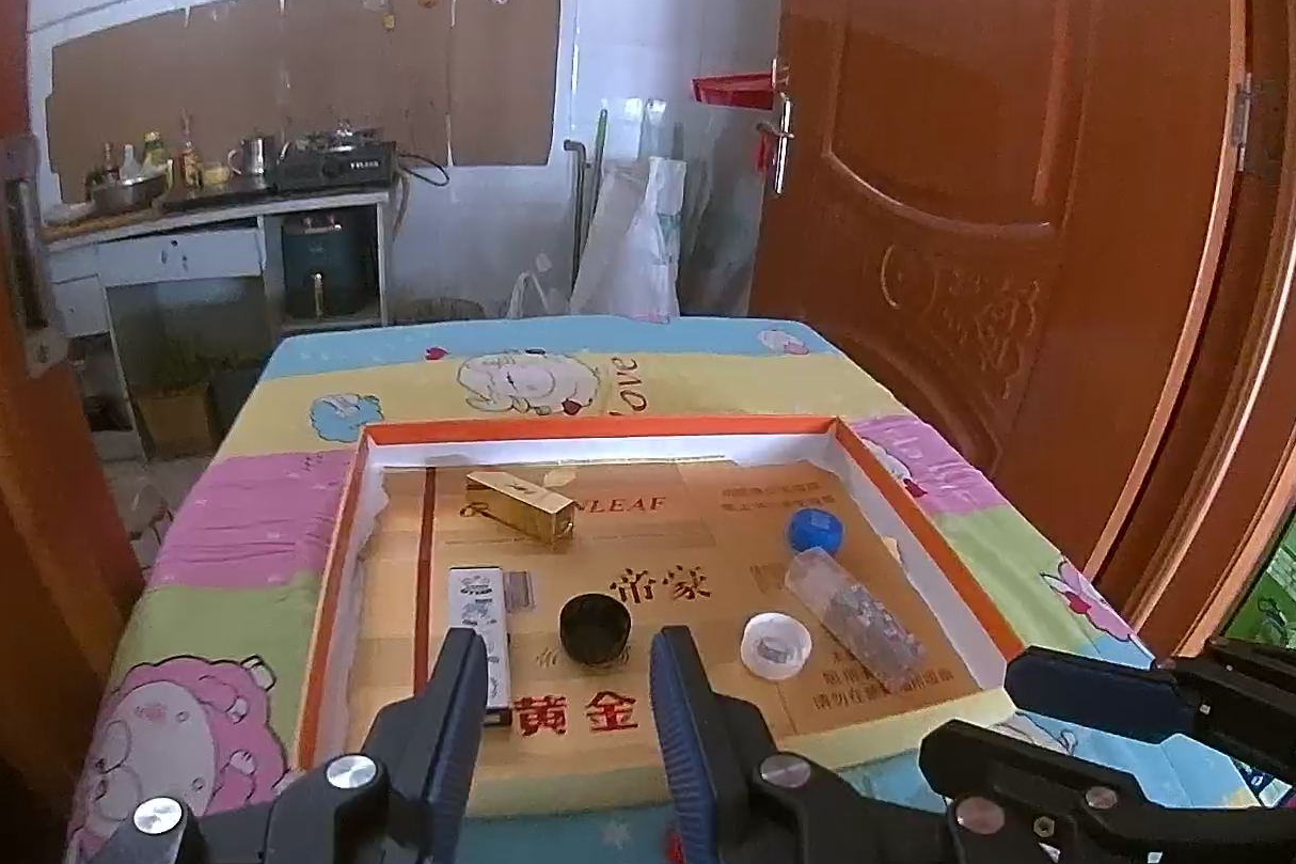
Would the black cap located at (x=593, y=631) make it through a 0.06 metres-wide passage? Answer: Yep.
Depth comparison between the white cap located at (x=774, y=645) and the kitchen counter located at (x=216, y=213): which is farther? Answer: The kitchen counter.
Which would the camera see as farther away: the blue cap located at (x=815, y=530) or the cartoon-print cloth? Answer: The cartoon-print cloth.
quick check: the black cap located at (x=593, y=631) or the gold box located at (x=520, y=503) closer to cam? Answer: The black cap.
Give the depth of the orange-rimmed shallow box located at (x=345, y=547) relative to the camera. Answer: Approx. 0.292 metres.
